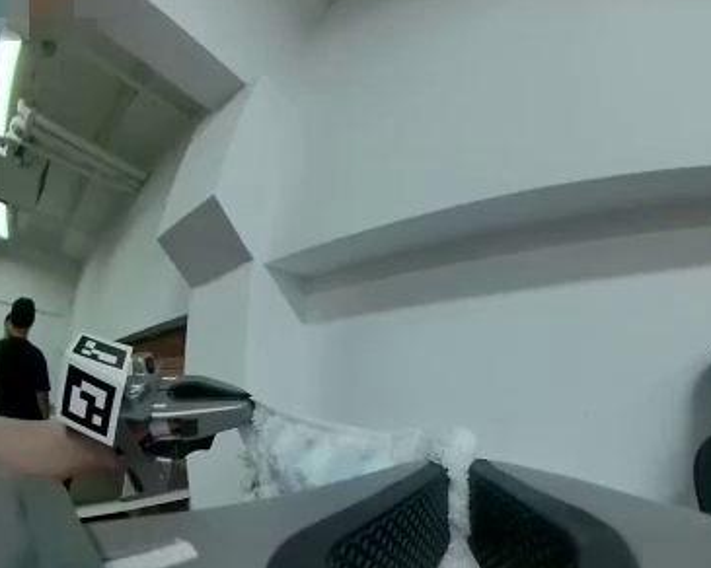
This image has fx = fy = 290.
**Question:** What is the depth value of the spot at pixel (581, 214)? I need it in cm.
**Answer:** ~51.2 cm

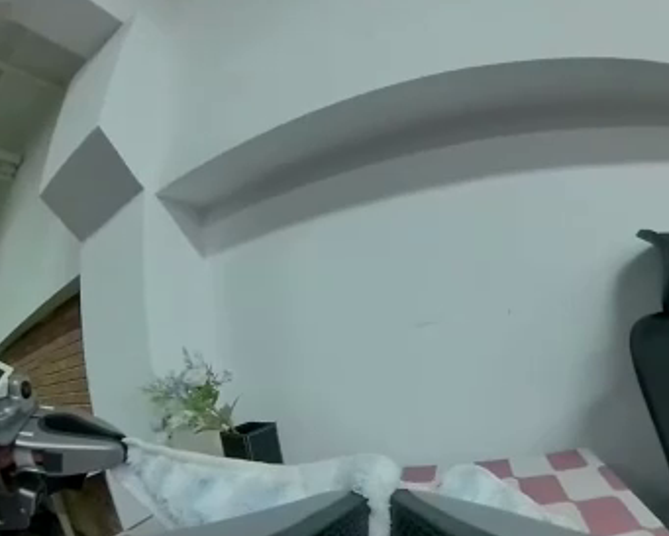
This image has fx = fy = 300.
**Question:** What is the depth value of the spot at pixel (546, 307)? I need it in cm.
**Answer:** ~49.0 cm

